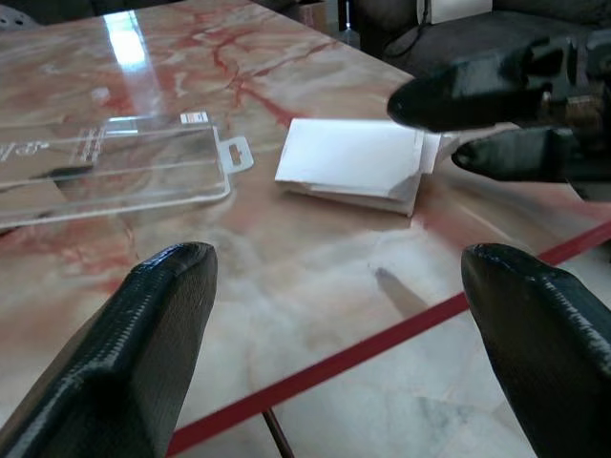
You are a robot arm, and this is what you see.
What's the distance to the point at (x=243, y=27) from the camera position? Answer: ~60.7 cm
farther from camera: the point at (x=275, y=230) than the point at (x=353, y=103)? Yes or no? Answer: No
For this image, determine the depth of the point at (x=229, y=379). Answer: ~15.9 cm
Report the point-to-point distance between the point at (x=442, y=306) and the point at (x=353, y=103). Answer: ~22.9 cm
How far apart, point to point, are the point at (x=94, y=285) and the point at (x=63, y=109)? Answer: ~29.4 cm
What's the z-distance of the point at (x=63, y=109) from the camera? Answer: ~40.7 cm
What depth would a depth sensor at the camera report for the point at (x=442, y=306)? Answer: ~18.0 cm
